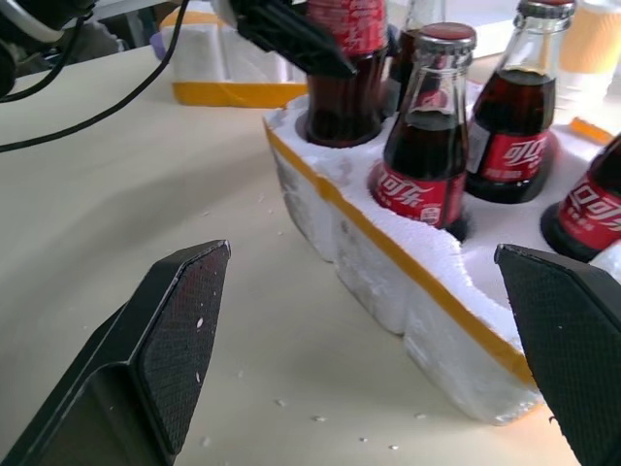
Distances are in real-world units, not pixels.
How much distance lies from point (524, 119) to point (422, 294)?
5.03 inches

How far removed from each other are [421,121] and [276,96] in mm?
330

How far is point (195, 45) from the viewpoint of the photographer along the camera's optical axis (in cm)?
45.6

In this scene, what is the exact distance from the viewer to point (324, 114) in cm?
25.9

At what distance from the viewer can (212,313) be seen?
0.289 feet

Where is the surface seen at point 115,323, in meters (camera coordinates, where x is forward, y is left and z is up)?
(0.062, 0.031, -0.015)

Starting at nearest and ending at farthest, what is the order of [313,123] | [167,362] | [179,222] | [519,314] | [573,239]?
[167,362] → [519,314] → [573,239] → [313,123] → [179,222]

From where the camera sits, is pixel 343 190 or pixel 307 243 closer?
pixel 343 190

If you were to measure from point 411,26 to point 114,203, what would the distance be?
314 millimetres

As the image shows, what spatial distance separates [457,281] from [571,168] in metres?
0.134

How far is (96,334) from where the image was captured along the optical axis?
6.1 centimetres

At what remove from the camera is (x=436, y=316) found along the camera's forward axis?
19.3 cm

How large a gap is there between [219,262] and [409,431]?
18.4 centimetres

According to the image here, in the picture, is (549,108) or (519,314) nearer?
(519,314)

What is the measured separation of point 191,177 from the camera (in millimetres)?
406

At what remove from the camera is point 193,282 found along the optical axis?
0.252ft

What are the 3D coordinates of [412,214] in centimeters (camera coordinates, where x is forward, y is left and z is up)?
(21.8, -6.0, 1.1)

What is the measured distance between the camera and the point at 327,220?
264mm

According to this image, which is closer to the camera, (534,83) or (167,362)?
(167,362)

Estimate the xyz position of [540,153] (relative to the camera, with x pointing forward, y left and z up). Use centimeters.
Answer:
(24.9, -15.3, 5.2)

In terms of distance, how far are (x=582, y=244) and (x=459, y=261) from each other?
0.076 meters

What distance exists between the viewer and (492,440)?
21.3 centimetres

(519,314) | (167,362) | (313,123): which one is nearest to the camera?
(167,362)
